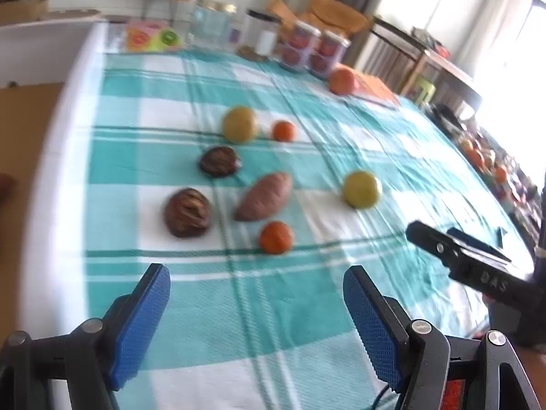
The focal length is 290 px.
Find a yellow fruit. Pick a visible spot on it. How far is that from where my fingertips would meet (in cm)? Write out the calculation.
Where the fingertips would meet: at (253, 267), depth: about 13.1 cm
Yellow fruit: at (362, 188), depth: about 33.1 cm
Ahead = object depth - fingertip depth = 33.1 - 13.1 = 20.0 cm
Right of the fingertips: about 13.2 cm
Down from the fingertips: about -4.0 cm
Straight-line distance = sqrt(ahead^2 + right^2 + down^2) = sqrt(20.0^2 + 13.2^2 + (-4.0)^2) = 24.3 cm
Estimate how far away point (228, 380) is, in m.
0.17
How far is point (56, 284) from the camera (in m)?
0.10
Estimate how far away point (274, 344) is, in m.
0.20
